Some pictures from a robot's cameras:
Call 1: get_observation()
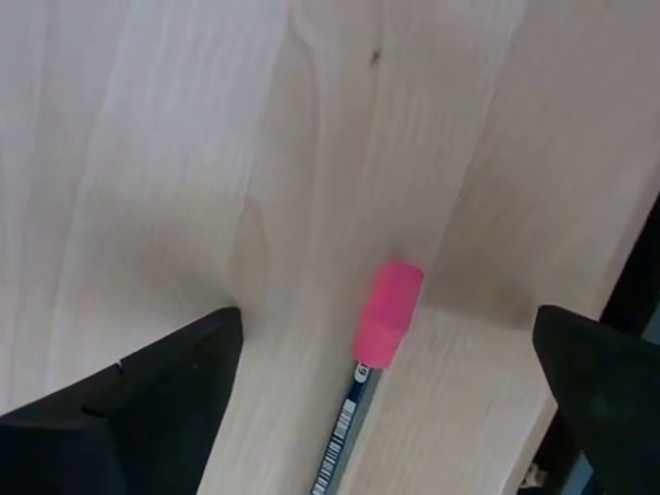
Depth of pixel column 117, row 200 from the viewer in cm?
Approx. 10.4cm.

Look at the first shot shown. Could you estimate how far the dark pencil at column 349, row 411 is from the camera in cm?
Approx. 11.7cm.

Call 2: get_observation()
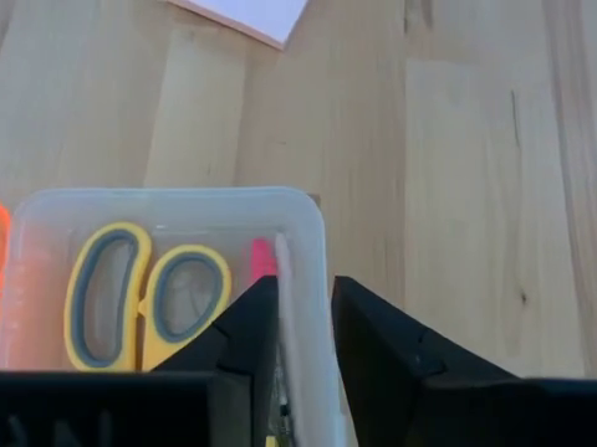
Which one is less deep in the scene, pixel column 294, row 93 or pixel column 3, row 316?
Pixel column 3, row 316.

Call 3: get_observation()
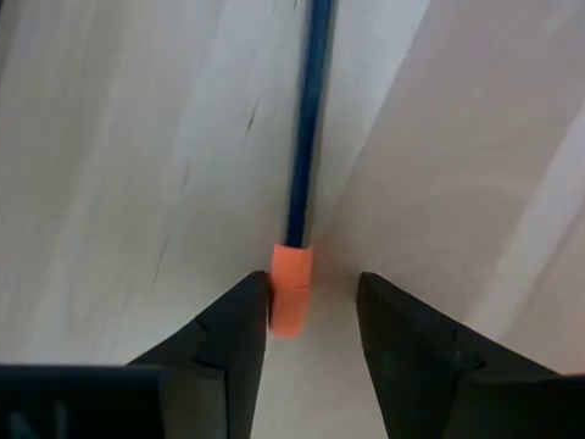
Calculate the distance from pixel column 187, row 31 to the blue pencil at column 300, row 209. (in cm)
Approx. 5.0cm.

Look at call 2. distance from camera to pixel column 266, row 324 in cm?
Approx. 7.6cm.

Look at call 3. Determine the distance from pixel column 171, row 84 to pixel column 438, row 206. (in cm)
Approx. 7.3cm.

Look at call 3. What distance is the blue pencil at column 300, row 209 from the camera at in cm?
Approx. 9.9cm.

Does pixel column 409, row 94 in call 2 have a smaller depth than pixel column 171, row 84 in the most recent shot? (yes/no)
No.

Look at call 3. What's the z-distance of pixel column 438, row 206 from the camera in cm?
Approx. 10.2cm.

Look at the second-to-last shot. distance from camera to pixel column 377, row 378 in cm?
Approx. 7.2cm.

